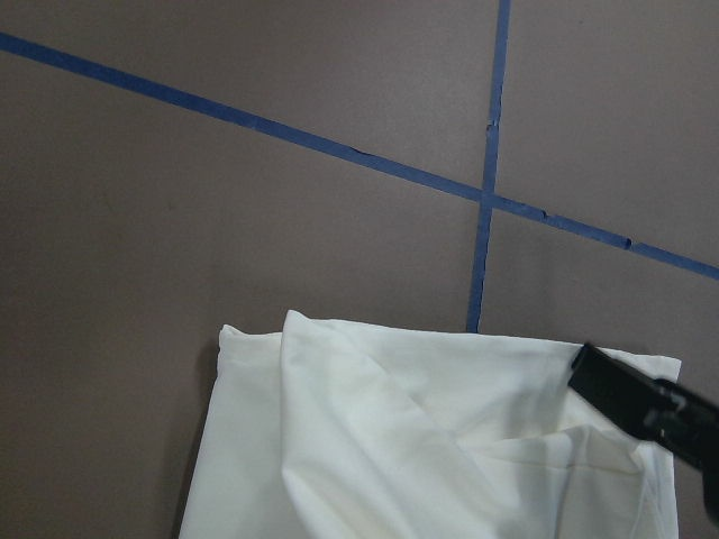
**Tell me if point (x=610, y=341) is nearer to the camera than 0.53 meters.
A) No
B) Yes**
B

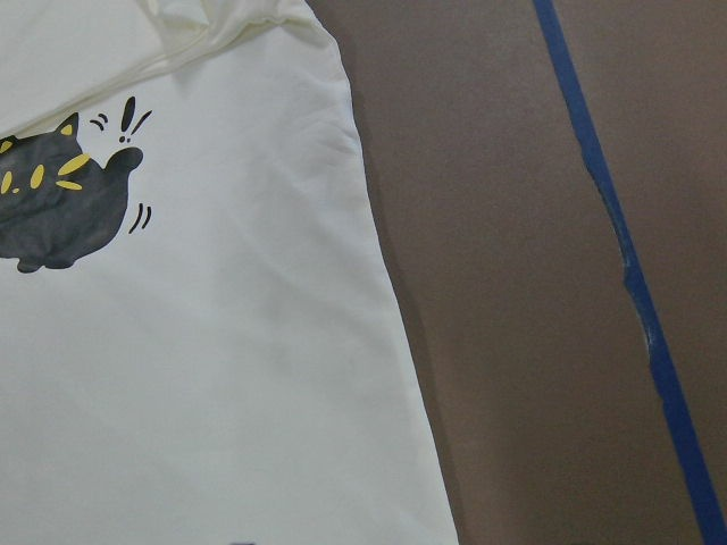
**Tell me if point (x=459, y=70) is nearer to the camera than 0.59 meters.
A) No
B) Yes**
B

